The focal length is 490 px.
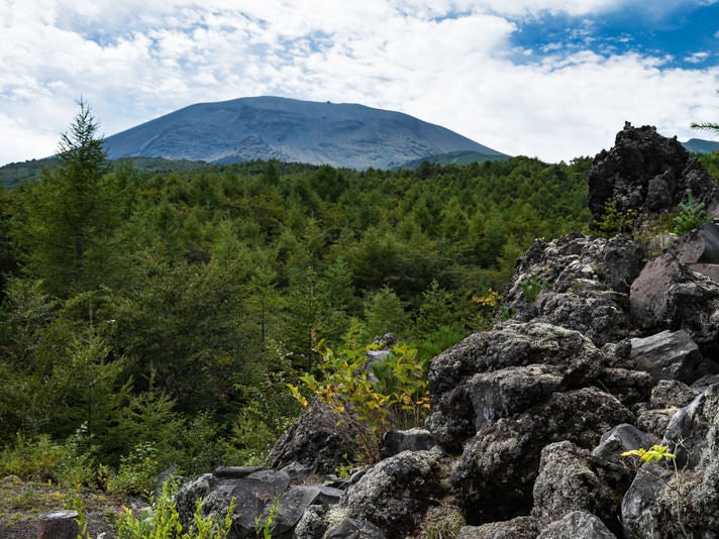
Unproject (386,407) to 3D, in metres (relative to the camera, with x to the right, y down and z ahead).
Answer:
(0.31, 1.59, 5.67)

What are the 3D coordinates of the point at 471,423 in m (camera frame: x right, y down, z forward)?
(1.01, 1.39, 4.42)

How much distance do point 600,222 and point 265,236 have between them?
31.9 meters

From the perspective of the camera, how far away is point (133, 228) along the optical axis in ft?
79.6

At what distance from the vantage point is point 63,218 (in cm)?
1825

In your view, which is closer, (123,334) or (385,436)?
(385,436)

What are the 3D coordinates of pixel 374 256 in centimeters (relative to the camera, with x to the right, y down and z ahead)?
(97, -83, 3224)

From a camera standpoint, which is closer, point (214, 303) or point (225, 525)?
point (225, 525)

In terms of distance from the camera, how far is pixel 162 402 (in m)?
10.9

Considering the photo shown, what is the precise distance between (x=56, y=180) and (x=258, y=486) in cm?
1860

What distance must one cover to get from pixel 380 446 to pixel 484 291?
2251 cm

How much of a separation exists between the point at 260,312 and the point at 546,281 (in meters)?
13.7

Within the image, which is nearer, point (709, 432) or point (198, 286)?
point (709, 432)

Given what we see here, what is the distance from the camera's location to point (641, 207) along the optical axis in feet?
32.5

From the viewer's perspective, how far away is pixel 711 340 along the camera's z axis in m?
4.70

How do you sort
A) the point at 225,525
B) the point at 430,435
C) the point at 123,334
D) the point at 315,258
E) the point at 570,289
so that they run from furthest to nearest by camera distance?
1. the point at 315,258
2. the point at 123,334
3. the point at 570,289
4. the point at 430,435
5. the point at 225,525

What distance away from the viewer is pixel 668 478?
2.58 meters

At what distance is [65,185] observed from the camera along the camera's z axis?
1833cm

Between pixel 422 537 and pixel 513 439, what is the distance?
964 mm

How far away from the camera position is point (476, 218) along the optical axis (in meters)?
40.2

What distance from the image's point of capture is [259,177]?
60169 millimetres

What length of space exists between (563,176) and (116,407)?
205ft

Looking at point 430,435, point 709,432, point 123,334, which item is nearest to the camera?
point 709,432
